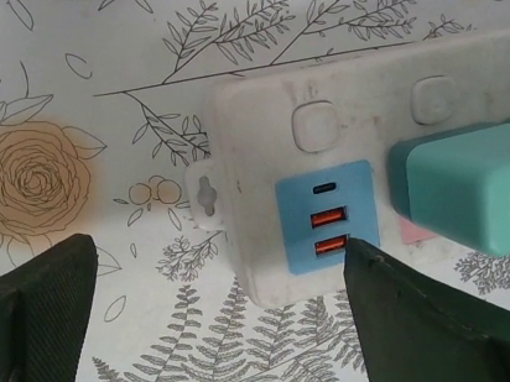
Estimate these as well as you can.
Tell me: right or left, which way does the white power strip have to move to be centred across the width of the photo?
[A] left [B] right
[A] left

Up or down: where is the white power strip in the image relative to the blue USB block located at x=327, y=205?
[A] up [B] down
[A] up

Hey, quick question: would the blue USB block located at x=327, y=205 be too wide for the gripper if the fingers open to 78 mm?
[A] No [B] Yes
[A] No

